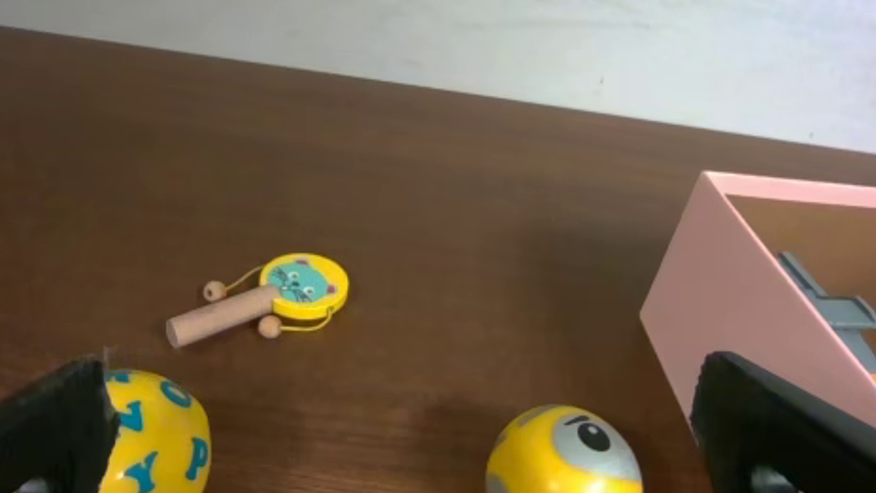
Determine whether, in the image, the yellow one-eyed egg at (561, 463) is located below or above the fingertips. below
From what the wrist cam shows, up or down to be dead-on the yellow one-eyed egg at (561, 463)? down
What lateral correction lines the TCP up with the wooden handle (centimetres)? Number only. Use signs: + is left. 9.7
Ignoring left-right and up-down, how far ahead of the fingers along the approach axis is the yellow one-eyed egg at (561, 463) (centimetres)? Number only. 7.8
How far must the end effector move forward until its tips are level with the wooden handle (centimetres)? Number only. 17.2
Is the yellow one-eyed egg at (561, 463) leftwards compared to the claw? no
